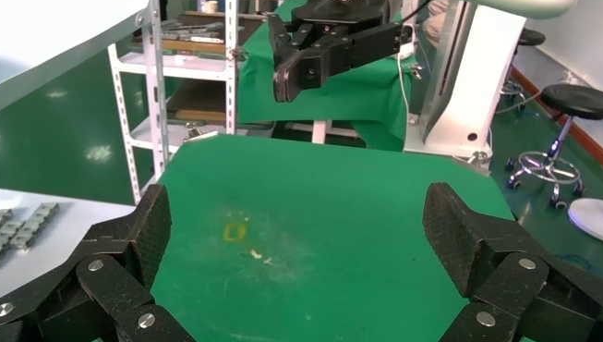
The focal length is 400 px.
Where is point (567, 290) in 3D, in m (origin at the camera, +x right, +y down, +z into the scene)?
(0.066, 0.030, 0.106)

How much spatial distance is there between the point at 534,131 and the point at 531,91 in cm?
60.3

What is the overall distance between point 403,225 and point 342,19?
1.213 ft

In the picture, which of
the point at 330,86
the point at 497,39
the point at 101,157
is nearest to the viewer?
the point at 330,86

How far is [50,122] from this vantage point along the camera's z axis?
2.31 metres

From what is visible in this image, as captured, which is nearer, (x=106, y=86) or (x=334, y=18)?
(x=334, y=18)

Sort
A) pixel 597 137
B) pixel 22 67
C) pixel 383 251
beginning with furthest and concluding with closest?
pixel 597 137, pixel 383 251, pixel 22 67

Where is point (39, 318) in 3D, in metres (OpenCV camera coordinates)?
(-0.061, 0.034, 0.088)

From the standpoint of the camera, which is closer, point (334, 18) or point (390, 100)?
point (334, 18)

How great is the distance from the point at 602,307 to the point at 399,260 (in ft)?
1.58

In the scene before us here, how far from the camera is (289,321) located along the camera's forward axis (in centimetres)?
46.3

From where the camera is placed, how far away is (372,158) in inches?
30.57

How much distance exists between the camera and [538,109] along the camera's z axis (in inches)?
124.70

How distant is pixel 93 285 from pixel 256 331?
0.38 m

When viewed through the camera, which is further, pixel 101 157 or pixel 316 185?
pixel 101 157

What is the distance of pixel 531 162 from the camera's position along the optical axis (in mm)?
2354

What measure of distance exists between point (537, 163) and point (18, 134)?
9.731 ft

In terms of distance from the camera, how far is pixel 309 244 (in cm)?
57.0

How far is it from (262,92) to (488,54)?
39.02 inches

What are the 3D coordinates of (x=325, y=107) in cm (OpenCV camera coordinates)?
(7.7, -21.3, 136.6)

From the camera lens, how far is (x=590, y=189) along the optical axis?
2.33 m

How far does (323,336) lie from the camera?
17.82 inches

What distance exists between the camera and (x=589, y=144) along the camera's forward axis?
266.3cm
